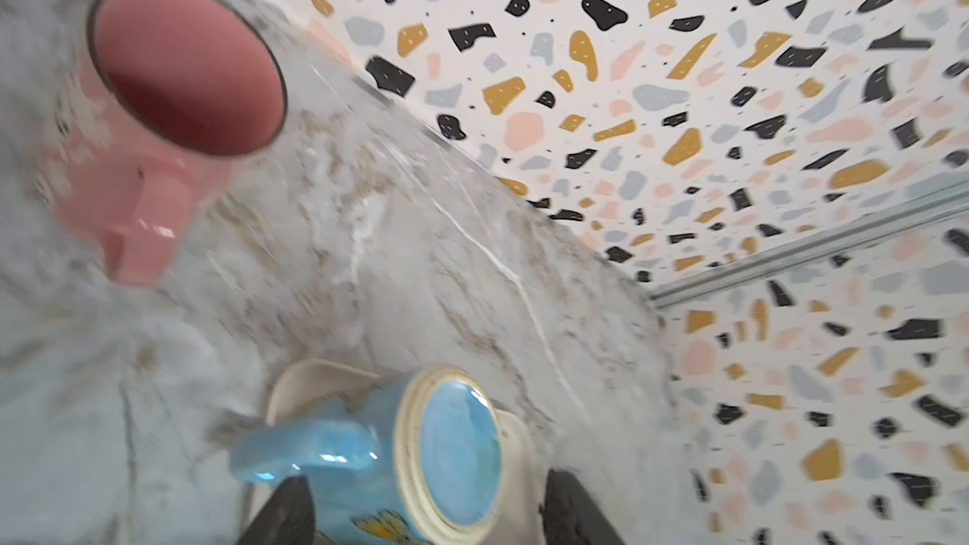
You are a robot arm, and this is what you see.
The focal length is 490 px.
The blue mug @ (395,447) is located 142 mm from the end effector's fingertips.
Compared with the fingertips, the pink mug @ (174,92) sits off to the side by 137 mm left.
Along the tool axis, the pink mug @ (174,92) sits beyond the tool tip by 208 mm.
In the gripper's frame, the pink mug @ (174,92) sits relative to its pointing line, up or down, at 31 mm up.
